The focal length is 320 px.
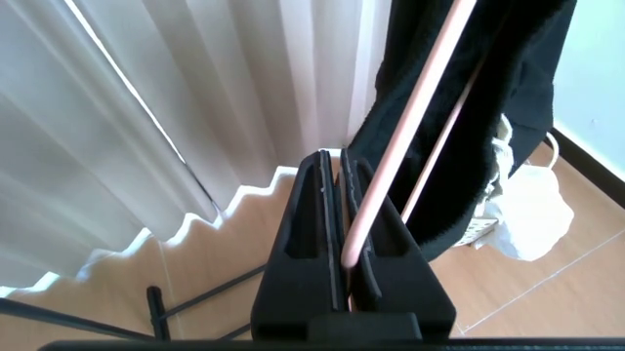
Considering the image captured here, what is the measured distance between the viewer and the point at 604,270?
3.631 ft

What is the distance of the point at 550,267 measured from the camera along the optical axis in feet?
3.690

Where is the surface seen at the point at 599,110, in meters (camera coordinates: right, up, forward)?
(1.092, 0.250, 1.182)

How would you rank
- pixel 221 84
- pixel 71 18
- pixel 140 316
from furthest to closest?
1. pixel 140 316
2. pixel 221 84
3. pixel 71 18

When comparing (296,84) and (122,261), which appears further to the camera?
(122,261)

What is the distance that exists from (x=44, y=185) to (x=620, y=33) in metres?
1.816

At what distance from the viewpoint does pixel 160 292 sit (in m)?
1.189

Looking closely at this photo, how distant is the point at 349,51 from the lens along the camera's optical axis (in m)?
1.031

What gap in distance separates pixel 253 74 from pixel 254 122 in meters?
0.192

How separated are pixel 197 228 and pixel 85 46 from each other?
83.4 cm

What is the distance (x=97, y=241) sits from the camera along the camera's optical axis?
113.5cm

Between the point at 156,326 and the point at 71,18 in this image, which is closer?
the point at 71,18

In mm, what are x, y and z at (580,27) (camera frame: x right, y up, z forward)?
(976, 537, 1129)

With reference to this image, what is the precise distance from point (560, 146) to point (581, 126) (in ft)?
0.440

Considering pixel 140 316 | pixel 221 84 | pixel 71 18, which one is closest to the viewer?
pixel 71 18

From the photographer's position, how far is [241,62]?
0.884m

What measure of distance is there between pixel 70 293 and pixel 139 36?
1061 millimetres

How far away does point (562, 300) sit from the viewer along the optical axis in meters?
1.061

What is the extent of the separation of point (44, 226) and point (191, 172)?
46.2 centimetres

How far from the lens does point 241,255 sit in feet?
4.098

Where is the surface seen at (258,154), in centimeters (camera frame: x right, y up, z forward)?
(-19.5, 8.7, 122.9)

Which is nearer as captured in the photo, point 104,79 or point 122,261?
point 104,79

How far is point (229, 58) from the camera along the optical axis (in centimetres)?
85.8
